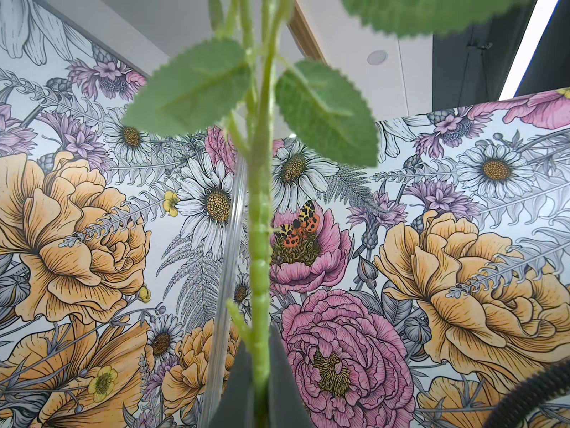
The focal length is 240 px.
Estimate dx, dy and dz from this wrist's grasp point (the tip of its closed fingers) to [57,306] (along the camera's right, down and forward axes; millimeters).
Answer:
(-437, 122, 336)

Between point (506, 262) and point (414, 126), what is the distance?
0.344 metres

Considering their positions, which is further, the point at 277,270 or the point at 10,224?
the point at 277,270

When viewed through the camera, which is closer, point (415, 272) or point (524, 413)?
point (524, 413)

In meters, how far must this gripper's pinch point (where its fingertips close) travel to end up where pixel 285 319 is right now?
0.671

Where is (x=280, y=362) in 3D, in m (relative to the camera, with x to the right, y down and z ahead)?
(-0.002, 0.042, 0.075)

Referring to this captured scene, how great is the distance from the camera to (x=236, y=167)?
881 mm

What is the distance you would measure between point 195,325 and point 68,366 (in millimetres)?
323

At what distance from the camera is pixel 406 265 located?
1.991 feet

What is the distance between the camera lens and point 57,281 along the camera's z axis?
1.413 feet

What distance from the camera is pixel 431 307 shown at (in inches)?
22.50

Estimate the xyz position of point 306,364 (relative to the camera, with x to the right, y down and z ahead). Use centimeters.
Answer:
(5.4, 37.9, 67.0)

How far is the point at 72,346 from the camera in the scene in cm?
45.4

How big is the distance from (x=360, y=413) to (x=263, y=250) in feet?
2.277

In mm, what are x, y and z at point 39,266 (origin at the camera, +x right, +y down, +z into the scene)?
(-462, 92, 408)

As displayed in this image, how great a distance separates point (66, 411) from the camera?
17.58 inches

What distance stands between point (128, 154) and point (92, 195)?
0.123 metres

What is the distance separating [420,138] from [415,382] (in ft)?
1.733

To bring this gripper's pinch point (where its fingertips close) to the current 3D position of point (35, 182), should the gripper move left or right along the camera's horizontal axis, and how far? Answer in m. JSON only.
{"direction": "left", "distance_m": 0.456}

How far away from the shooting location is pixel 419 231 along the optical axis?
0.607 meters

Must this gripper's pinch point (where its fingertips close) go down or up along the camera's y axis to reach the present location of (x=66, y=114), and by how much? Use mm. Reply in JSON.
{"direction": "up", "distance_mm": 238}

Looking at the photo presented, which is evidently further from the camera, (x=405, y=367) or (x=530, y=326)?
(x=405, y=367)

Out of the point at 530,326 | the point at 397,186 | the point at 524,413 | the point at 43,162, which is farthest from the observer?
the point at 397,186

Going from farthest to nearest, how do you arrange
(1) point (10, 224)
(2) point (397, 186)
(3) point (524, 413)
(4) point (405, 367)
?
(2) point (397, 186) → (4) point (405, 367) → (1) point (10, 224) → (3) point (524, 413)

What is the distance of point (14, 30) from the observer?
1.214ft

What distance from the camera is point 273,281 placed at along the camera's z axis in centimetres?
76.2

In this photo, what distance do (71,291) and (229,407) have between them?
58.7 cm
